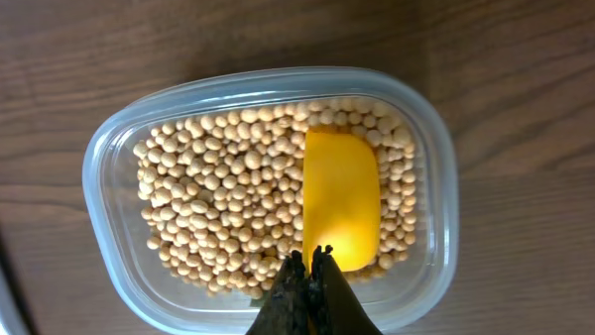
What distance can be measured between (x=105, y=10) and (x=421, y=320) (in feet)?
0.957

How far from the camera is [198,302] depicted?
6.58 inches

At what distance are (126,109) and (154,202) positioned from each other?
4.9 cm

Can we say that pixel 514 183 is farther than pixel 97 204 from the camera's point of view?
Yes

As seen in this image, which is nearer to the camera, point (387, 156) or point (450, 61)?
point (387, 156)

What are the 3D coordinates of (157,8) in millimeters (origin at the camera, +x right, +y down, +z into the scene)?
(-84, -95, 191)

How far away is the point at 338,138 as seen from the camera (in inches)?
5.24

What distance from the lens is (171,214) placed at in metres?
0.160

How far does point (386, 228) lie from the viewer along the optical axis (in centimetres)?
15.3

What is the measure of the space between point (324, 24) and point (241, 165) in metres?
0.096

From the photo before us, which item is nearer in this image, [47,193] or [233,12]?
[233,12]

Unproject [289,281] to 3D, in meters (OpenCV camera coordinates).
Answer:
(-0.002, 0.028, 0.077)

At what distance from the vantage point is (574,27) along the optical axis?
0.168 metres

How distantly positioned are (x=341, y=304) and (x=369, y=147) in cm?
8.2

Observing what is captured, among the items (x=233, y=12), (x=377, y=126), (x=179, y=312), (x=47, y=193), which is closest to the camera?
(x=377, y=126)

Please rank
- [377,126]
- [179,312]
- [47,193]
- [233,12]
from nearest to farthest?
[377,126] < [179,312] < [233,12] < [47,193]

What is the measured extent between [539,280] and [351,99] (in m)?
0.187

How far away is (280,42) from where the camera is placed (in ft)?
0.616

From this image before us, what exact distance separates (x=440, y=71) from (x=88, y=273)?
289mm

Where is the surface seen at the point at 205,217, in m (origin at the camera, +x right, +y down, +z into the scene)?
(-0.044, 0.024, 0.154)

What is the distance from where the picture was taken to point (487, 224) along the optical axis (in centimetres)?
20.2

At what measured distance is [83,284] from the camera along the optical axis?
25.5 centimetres

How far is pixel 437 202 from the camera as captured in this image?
0.432ft
